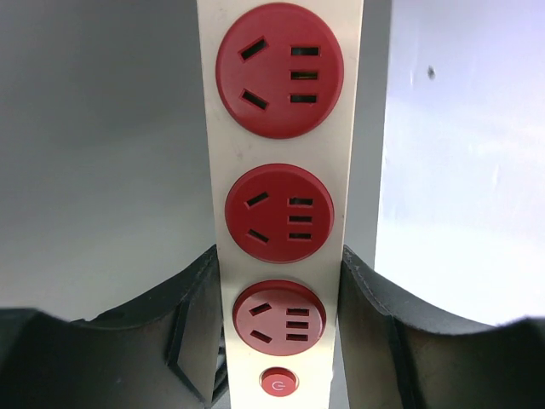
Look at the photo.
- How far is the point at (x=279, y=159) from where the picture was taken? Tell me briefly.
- 4.1 inches, roughly.
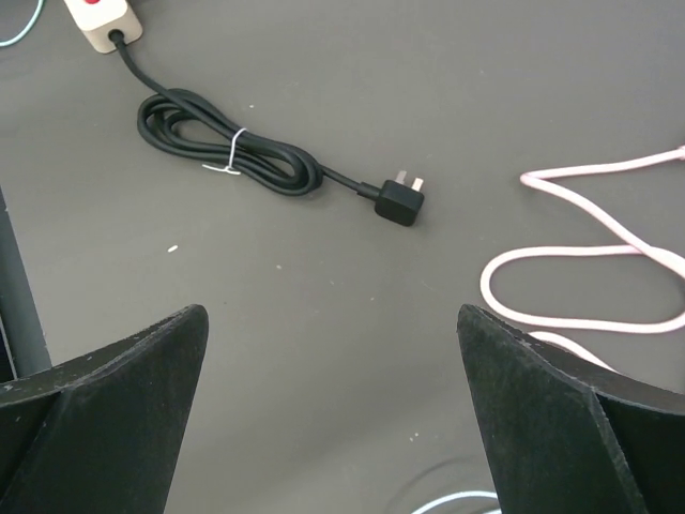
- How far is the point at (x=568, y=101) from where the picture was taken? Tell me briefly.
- 15.0 inches, roughly.
